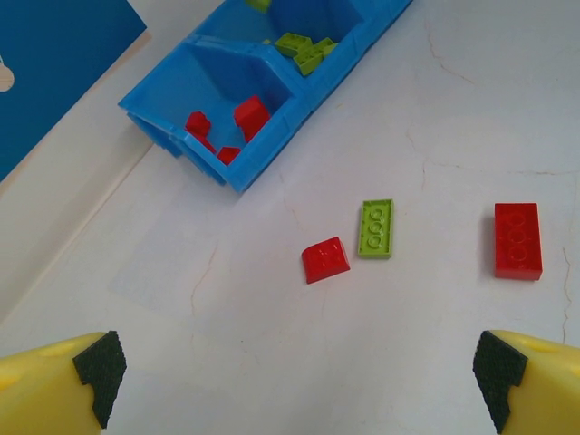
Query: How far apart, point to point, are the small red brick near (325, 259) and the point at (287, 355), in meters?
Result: 0.099 m
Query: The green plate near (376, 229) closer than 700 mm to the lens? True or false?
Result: True
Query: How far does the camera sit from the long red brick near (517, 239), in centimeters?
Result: 29.2 cm
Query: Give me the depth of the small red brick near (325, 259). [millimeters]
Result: 359 mm
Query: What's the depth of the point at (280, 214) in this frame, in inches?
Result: 17.2 in
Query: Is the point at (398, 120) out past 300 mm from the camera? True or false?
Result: True
